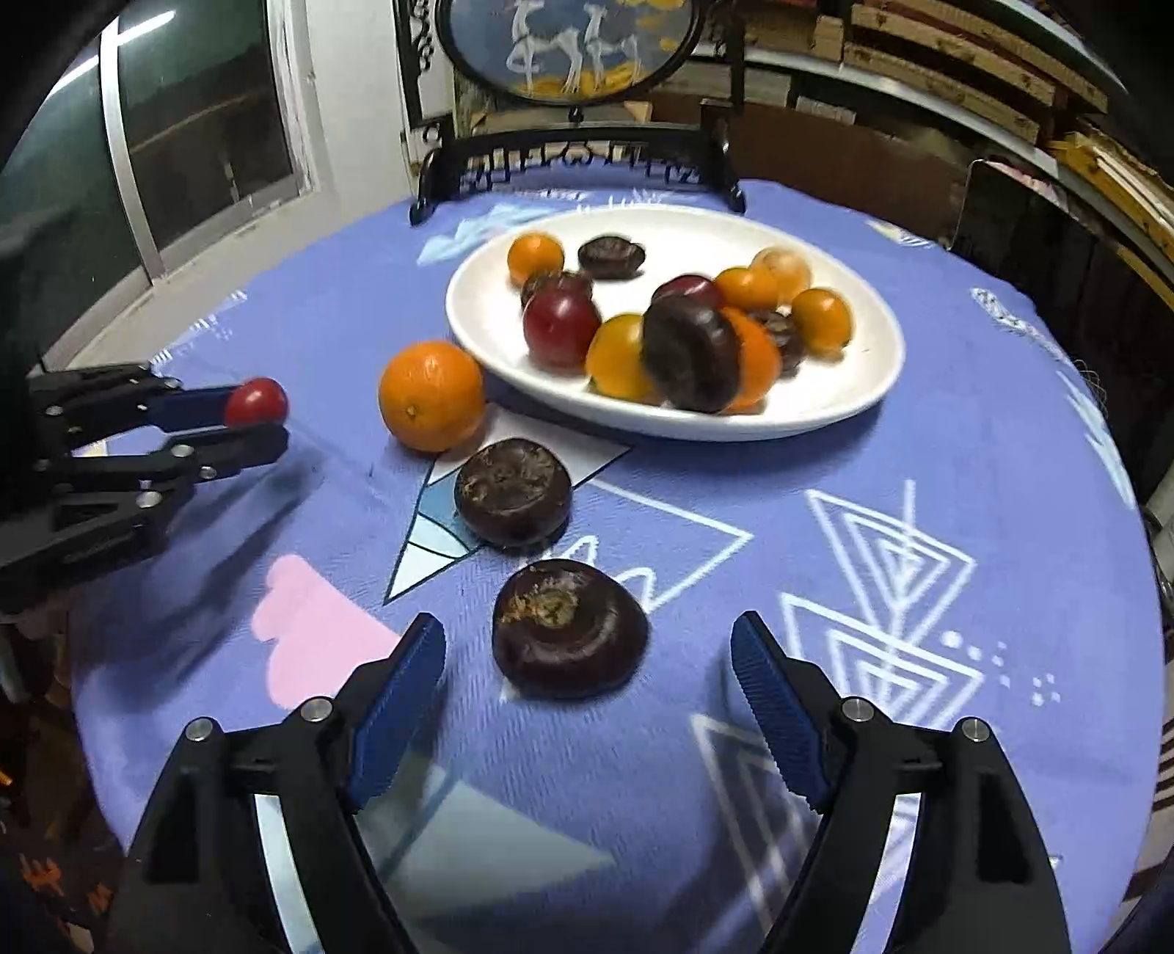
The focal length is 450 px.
If a sonar at the camera pinged, whose echo would come back first, the red fruit located at (560, 323) or the dark fruit located at (569, 630)?
the dark fruit
Which fits the blank to make this false, closer to or farther from: 'the dark fruit located at (569, 630) is ___ the camera than the red fruit located at (560, 323)'?
farther from
